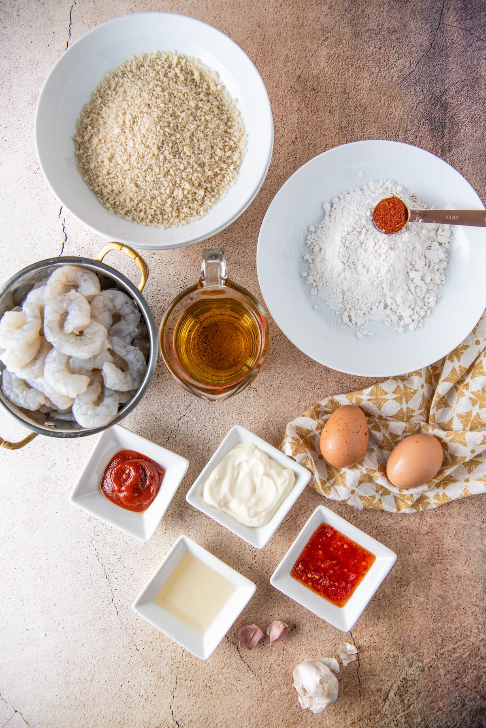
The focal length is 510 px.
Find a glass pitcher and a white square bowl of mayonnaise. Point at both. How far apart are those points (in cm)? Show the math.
Glass pitcher: pixel (214, 333), depth: about 47.0 cm
White square bowl of mayonnaise: pixel (228, 519), depth: about 45.1 cm
Offset in the image plane: about 16.8 cm
Depth offset = 47.0 - 45.1 = 1.9 cm
Distance = sqrt(offset in the image plane^2 + depth offset^2) = sqrt(16.8^2 + 1.9^2) = 16.9 cm
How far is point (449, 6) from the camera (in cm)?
49.9
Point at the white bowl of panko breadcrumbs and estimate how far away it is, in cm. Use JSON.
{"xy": [155, 130], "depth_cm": 41.0}
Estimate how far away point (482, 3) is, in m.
0.50
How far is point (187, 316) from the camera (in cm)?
46.9
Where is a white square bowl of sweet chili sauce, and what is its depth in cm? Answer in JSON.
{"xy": [333, 568], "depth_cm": 46.2}
